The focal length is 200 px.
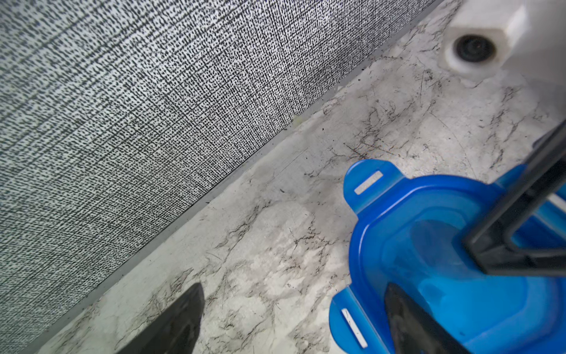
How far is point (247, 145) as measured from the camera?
0.310 meters

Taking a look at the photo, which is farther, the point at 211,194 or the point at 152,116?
the point at 211,194

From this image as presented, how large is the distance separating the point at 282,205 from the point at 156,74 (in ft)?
0.629

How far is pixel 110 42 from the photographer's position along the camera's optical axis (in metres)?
0.160

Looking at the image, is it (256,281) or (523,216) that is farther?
(256,281)

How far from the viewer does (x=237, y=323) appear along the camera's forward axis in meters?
0.230

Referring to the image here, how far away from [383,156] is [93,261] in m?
0.434

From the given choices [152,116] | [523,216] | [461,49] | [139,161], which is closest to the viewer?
[523,216]

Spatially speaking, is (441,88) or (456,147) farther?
(441,88)

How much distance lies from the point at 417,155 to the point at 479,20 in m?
0.182

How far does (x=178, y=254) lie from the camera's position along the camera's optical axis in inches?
10.74

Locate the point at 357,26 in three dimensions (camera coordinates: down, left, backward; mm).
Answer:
(-209, -98, -286)

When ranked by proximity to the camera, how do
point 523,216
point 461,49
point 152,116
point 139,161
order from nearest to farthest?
point 523,216 → point 461,49 → point 152,116 → point 139,161

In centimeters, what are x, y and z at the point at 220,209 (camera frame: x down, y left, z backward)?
(3.9, 9.9, -28.4)

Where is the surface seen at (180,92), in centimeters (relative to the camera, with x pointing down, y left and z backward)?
(-8.9, 11.7, -21.3)

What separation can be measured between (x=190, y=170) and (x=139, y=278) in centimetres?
15.5

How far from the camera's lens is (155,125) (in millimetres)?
221

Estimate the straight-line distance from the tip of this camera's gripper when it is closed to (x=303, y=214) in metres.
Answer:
0.165

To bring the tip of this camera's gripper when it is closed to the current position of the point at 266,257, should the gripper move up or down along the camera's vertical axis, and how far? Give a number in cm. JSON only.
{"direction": "down", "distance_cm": 4.1}

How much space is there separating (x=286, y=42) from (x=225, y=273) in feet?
0.926

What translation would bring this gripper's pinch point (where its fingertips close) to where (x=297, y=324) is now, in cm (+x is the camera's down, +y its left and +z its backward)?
(9.9, -0.8, -12.3)

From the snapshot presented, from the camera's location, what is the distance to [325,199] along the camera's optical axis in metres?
0.260

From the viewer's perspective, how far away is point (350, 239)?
0.779 ft

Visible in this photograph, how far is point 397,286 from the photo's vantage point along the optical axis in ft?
0.291

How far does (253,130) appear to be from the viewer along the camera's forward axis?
0.299 metres

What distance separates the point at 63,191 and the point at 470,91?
51.4 cm

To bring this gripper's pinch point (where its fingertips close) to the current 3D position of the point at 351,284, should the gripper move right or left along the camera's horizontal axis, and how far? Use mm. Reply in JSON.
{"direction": "right", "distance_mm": 69}
